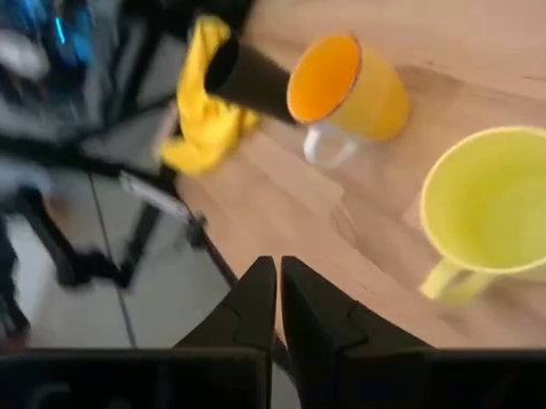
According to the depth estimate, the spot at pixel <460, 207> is twenty-seven centimetres from the camera.
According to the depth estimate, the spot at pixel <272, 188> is fifty-two centimetres from the camera.
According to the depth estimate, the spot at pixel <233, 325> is six centimetres from the camera.
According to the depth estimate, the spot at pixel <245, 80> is forty-one centimetres from the camera.
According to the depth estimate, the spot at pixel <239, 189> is fifty-eight centimetres from the camera.
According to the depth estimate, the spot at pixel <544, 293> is twenty-seven centimetres from the camera.
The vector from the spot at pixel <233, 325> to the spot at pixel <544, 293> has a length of twenty-nine centimetres.
